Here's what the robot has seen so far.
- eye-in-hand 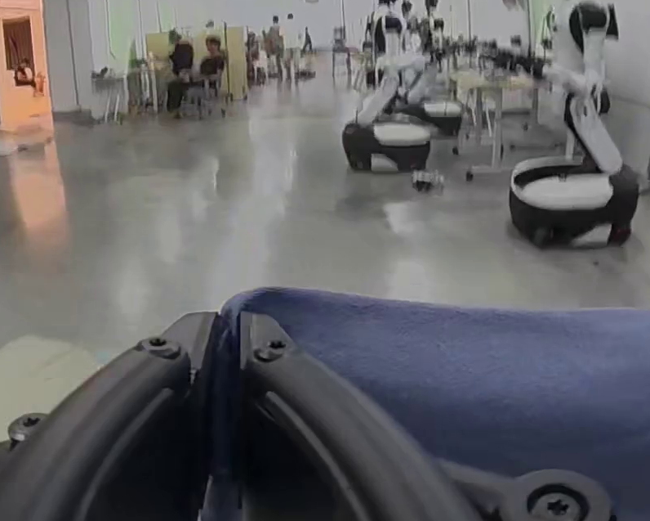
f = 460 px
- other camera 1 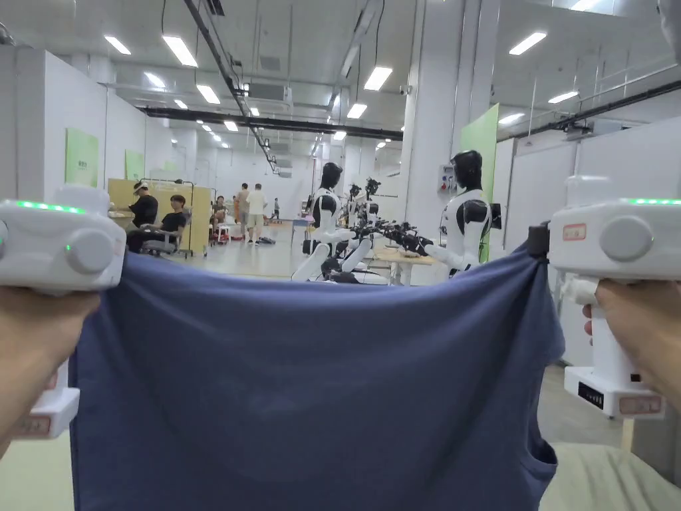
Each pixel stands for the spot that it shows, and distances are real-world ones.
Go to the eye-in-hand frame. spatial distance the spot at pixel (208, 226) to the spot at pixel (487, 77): 7.8ft
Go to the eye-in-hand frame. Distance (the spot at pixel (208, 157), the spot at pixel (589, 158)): 11.0ft
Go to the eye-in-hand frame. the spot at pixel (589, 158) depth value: 7.6ft
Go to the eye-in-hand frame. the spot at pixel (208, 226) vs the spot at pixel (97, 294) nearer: the spot at pixel (97, 294)
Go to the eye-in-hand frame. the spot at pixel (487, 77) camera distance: 10.9ft
